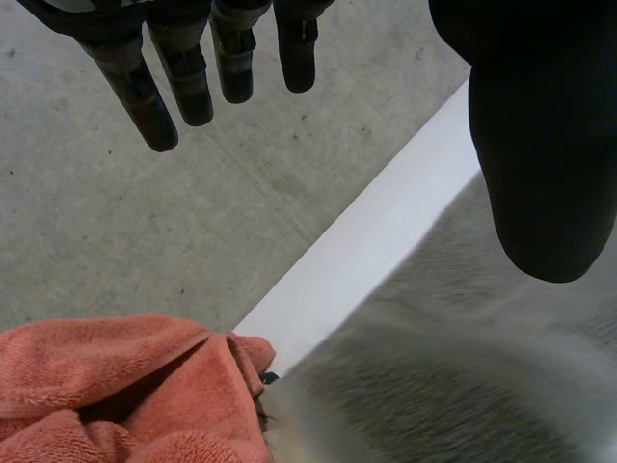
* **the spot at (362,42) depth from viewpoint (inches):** 27.4
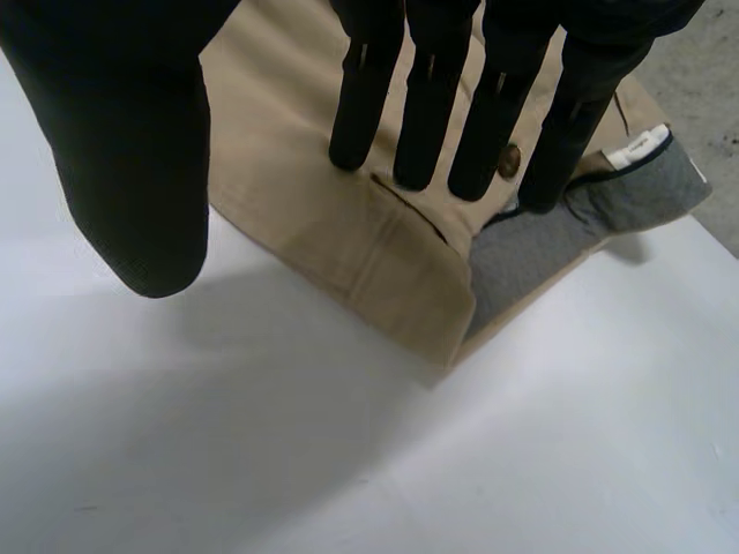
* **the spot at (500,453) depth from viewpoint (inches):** 6.1
